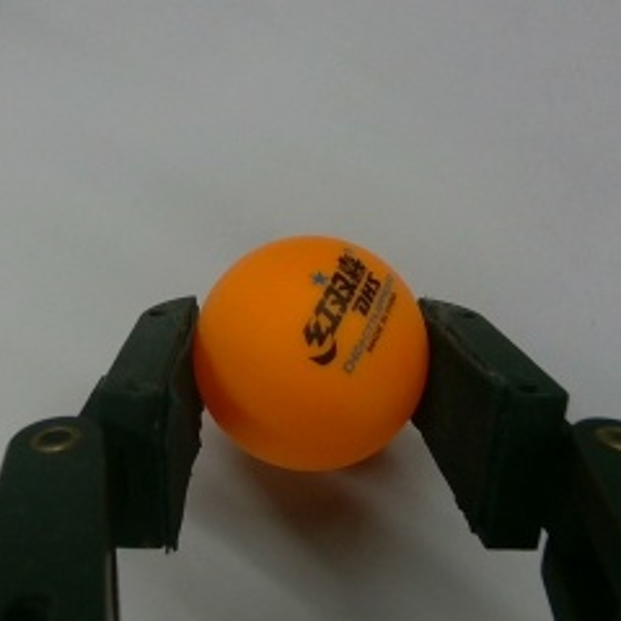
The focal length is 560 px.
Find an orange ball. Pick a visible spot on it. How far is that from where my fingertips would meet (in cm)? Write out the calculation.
Where the fingertips would meet: at (304, 342), depth: about 11.2 cm
Orange ball: at (311, 342), depth: about 7.5 cm
Ahead = object depth - fingertip depth = 7.5 - 11.2 = -3.7 cm
Right of the fingertips: about -0.2 cm
Down from the fingertips: about -0.2 cm
Distance = sqrt(ahead^2 + right^2 + down^2) = sqrt((-3.7)^2 + (-0.2)^2 + (-0.2)^2) = 3.7 cm
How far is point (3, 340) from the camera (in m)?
0.13
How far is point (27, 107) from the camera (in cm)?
16.4
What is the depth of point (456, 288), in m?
0.14
